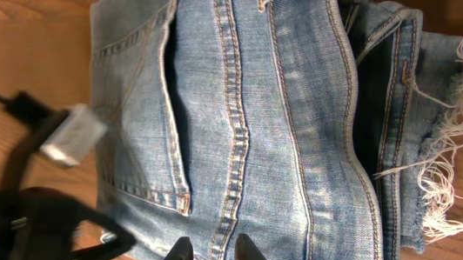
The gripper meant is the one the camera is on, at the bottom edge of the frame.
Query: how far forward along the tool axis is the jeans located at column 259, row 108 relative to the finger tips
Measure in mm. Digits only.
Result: 132
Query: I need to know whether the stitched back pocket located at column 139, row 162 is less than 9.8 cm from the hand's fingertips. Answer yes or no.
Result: no
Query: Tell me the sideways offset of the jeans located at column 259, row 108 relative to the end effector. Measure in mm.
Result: 35 right
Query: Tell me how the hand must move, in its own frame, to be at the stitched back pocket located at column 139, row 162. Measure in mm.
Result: 70 left; 48 down; 173 forward
